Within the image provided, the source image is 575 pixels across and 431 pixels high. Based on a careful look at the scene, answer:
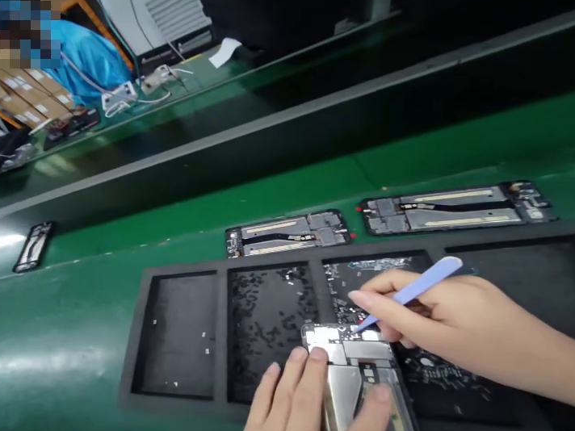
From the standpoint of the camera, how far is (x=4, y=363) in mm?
286

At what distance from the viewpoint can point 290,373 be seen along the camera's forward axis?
21.8cm

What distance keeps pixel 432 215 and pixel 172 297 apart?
35.9 cm

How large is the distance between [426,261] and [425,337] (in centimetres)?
13.5

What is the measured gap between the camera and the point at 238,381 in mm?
250

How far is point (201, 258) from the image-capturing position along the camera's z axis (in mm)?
366

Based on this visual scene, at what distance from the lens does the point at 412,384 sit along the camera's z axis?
0.803ft

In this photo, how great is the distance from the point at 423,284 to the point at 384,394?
0.368ft

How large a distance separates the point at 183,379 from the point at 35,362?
0.279 metres

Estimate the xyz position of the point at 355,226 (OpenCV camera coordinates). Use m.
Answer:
(0.086, 0.021, 0.377)

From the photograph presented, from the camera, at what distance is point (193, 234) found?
0.414 m

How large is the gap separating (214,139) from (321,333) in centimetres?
55.1

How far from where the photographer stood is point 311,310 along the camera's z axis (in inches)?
11.67

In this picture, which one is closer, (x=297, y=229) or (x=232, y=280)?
(x=232, y=280)

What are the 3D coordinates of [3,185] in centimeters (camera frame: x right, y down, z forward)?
(-111.7, -17.6, 79.5)

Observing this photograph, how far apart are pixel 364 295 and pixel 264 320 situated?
13.8 cm

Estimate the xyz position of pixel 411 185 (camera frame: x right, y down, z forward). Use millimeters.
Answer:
(160, -50, 413)

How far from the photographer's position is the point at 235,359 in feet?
0.864

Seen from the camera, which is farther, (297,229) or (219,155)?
(219,155)

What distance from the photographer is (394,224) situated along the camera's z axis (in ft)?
1.205
